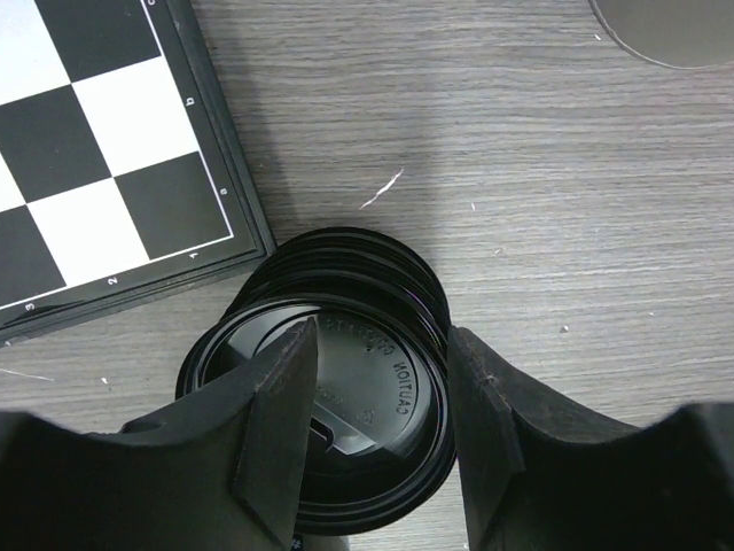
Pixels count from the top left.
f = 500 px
Input: Looking at this photo, is the spot at (380, 71) farther from the camera than the spot at (313, 330)? Reply YES or NO.
Output: YES.
Input: How far does the spot at (380, 71) sit from the spot at (500, 140) (centimetres)? Don't use digits.
Output: Six centimetres.
Input: What's the camera's distance to the spot at (51, 338) (centimetres)? Don't use digits.
Output: Twenty-three centimetres.
Input: For this image, determine the depth of the spot at (676, 117). (in centimetres) Don't use digits.
Output: Twenty-two centimetres.
Input: what depth is the spot at (614, 140) at
(in centimetres) Don't use digits.
Output: Twenty-two centimetres.
Input: Could you estimate how far the spot at (500, 140) is from the camera (centimetres)? Don't use digits.
Output: Twenty-two centimetres.
Input: Camera distance of the spot at (181, 144) (centimetres)? Don't use digits.
Output: Nineteen centimetres.
Input: Find the real distance, not the image one, between the spot at (313, 330) and the spot at (181, 144). (in centimetres) Don't use digits.
Output: Ten centimetres.
